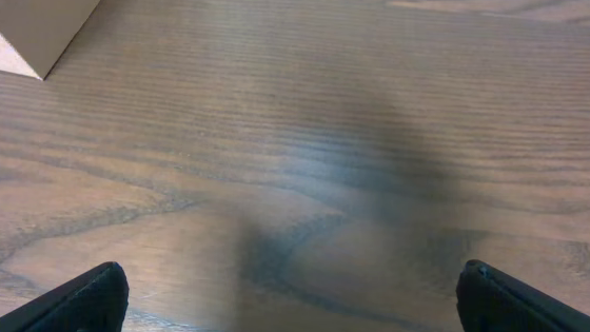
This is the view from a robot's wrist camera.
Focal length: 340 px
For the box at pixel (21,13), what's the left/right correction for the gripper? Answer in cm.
15.7 to the left
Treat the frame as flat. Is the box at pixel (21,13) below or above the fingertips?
above
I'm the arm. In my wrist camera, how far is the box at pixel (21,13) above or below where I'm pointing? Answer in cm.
6.9 up
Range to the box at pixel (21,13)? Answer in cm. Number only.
19.8
